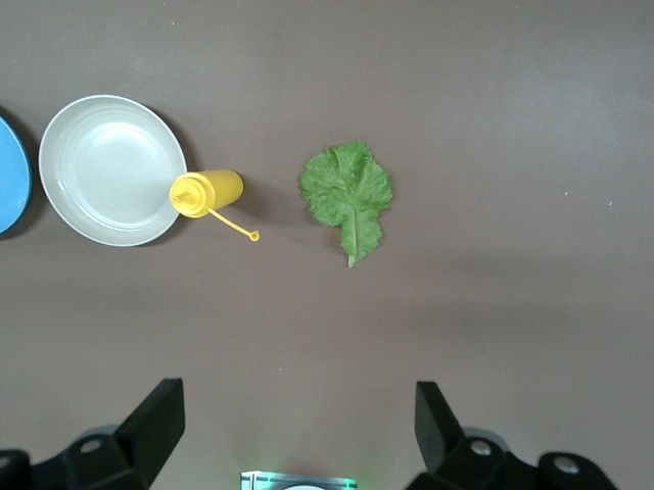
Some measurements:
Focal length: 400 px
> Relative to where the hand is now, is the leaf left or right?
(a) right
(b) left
(a) right
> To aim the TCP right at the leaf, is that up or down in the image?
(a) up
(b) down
(a) up
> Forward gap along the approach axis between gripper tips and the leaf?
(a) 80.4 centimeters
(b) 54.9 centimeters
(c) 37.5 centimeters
(c) 37.5 centimeters
